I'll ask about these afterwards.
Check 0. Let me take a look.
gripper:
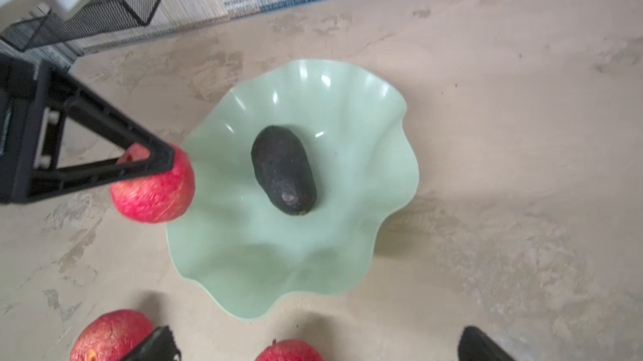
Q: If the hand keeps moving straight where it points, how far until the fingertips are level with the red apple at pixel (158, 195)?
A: approximately 11 centimeters
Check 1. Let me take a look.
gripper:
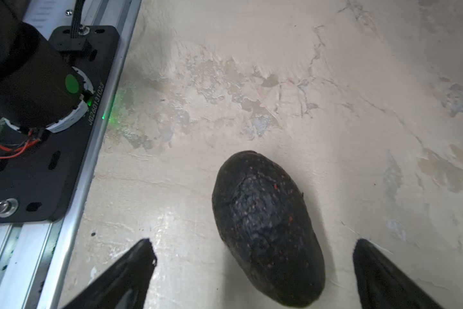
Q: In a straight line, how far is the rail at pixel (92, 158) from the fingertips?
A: approximately 17 centimeters
